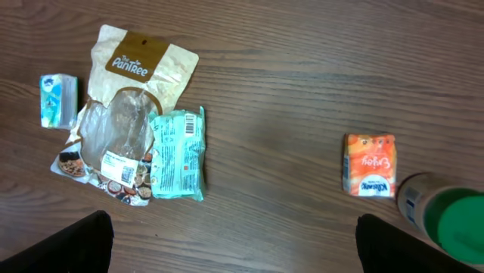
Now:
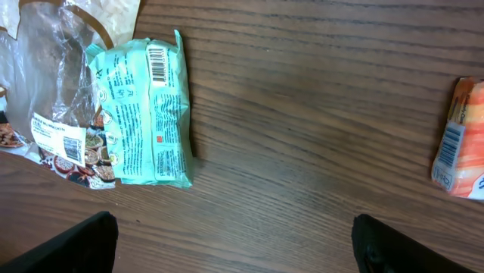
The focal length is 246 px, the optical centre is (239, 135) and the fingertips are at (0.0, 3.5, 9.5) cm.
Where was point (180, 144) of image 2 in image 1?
[199, 170]
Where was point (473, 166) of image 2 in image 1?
[356, 176]
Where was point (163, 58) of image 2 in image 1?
[193, 121]
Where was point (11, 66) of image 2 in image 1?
[95, 123]
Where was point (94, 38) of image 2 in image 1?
[152, 109]
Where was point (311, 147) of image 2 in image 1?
[277, 173]
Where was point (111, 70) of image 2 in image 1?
[164, 126]
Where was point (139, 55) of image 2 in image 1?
[180, 118]
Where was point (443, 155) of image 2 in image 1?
[345, 173]
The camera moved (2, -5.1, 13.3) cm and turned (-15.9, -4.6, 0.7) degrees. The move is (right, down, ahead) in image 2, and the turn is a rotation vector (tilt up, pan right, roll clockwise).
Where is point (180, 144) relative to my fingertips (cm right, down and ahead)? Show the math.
In image 1: (199, 170)
Lens distortion: small
Corrected for the turn = (199, 170) rotated by (15.9, 4.6, -0.7) degrees = (219, 102)
Parallax in y = 102 − 144 = -42 px
Pixels from centre = 102 − 135 = -33 px
Depth = (focal length × move down − pixels from centre × move ahead) / parallax = (246 × (-5.1) − (-33) × 13.3) / (-42) = (-1254.6 − (-438.9)) / (-42) = -815.7 / (-42) = 19.4 cm
Right of the camera = (x − centre x) × depth / focal length = (180 − 239) × 19.4 / 246 = -4.7 cm
Down from the camera = (y − centre y) × depth / focal length = (144 − 135) × 19.4 / 246 = 0.7 cm
Offset = (right, down, depth) − fingertips = (-4.7, 0.7, 19.4) − (0.0, 3.5, 9.5) = (-4.7, -2.8, 9.9) cm
Between the fingers? no
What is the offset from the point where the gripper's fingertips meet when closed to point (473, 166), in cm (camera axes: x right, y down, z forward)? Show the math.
In image 1: (356, 176)
Lens distortion: small
Corrected for the turn = (356, 176) rotated by (15.9, 4.6, -0.7) degrees = (380, 106)
Parallax in x = 380 − 473 = -93 px
Pixels from centre = 380 − 239 = 141 px
Depth = (focal length × move right − pixels from centre × move ahead) / parallax = (246 × 2 − 141 × 13.3) / (-93) = (492 − 1875.3) / (-93) = -1383.3 / (-93) = 14.9 cm
Right of the camera = (x − centre x) × depth / focal length = (473 − 239) × 14.9 / 246 = 14.2 cm
Down from the camera = (y − centre y) × depth / focal length = (166 − 135) × 14.9 / 246 = 1.9 cm
Offset = (right, down, depth) − fingertips = (14.2, 1.9, 14.9) − (0.0, 3.5, 9.5) = (14.2, -1.6, 5.4) cm
Between the fingers? no
